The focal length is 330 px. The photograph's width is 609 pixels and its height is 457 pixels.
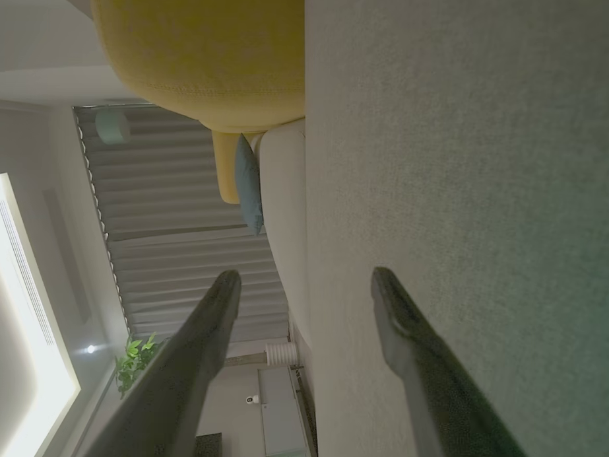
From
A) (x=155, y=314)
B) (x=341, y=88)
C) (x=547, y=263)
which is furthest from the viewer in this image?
(x=155, y=314)

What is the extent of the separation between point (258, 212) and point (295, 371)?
2.249 meters

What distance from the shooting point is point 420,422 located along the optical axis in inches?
2.62

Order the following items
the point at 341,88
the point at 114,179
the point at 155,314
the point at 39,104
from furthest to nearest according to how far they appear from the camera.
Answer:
the point at 155,314 → the point at 114,179 → the point at 39,104 → the point at 341,88

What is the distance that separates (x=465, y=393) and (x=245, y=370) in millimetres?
4106

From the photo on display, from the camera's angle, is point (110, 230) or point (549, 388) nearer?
point (549, 388)

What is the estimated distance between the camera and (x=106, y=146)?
11.593 ft

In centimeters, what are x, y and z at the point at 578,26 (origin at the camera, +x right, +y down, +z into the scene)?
(7.4, -5.5, 8.8)

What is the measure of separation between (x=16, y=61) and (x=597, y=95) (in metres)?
2.233

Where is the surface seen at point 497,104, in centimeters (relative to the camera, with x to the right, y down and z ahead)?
(6.7, -4.3, 11.5)

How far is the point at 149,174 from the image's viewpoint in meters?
3.681

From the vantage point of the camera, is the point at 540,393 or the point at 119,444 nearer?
the point at 119,444

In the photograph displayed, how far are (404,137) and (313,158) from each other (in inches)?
7.57

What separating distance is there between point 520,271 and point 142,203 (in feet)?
13.540

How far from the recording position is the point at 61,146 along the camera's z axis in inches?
134.52

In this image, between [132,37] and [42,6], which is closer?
[132,37]

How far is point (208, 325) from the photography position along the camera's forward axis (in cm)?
8.2

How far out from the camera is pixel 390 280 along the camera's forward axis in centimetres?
9.8

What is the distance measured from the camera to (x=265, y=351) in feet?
12.227

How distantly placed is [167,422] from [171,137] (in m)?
3.984

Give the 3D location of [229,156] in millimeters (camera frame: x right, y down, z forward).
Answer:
(-652, -622, 2884)

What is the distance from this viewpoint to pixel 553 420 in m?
0.104

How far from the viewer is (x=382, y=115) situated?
18.8 centimetres
